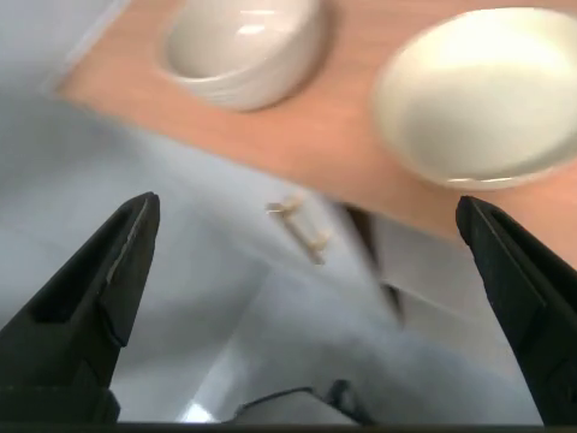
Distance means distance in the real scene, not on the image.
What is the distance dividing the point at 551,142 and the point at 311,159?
0.15 meters

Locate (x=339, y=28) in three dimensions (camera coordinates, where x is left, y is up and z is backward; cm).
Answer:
(-4.6, 17.0, -35.4)

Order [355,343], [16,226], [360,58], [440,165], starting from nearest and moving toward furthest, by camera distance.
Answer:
[440,165] < [360,58] < [16,226] < [355,343]

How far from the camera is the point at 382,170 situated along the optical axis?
25.8 cm

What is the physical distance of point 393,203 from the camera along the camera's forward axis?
0.798 ft

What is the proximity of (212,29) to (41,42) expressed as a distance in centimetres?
29.0

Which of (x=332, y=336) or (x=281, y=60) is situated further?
(x=332, y=336)

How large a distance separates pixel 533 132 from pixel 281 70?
0.17 metres

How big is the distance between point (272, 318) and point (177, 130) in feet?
2.67

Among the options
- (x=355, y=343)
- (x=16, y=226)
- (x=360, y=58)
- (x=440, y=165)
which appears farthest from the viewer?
(x=355, y=343)

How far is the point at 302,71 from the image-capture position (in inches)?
12.03

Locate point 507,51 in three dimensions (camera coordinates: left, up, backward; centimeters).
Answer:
(-14.6, 11.0, -26.2)

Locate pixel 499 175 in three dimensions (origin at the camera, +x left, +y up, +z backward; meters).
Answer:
(-0.123, 0.024, -0.230)

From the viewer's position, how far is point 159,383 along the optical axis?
0.94 metres

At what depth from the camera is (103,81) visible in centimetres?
45.7

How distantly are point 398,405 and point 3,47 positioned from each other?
0.95m

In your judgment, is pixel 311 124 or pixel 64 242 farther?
pixel 64 242

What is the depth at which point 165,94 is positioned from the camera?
39.6 centimetres

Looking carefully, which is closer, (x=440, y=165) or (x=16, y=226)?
(x=440, y=165)

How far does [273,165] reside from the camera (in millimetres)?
294

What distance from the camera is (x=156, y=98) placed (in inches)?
15.70

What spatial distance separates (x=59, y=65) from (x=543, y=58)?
54.6 centimetres

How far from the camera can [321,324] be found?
40.37 inches
